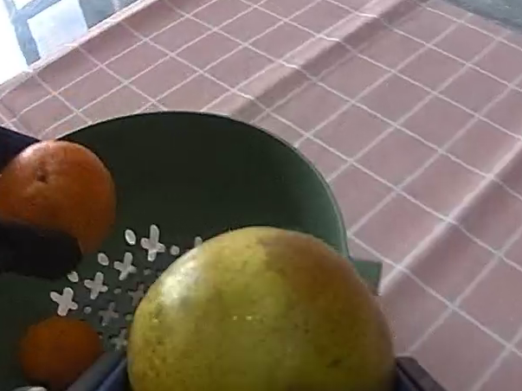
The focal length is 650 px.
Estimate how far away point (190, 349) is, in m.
0.115
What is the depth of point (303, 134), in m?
0.443
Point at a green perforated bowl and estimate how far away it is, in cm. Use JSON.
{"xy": [192, 176], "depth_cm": 36.1}
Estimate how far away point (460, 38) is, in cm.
50.0
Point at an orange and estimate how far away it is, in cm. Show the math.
Position in the image: (57, 183)
Edge pixels: (6, 166), (115, 213)
Apparent size = √((115 − 6)² + (213 − 166)²) = 119 px
Physical size ≈ 4.4 cm
Distance from the camera = focal length × physical size ÷ apparent size = 650 × 4.4 ÷ 119 = 24.0 cm
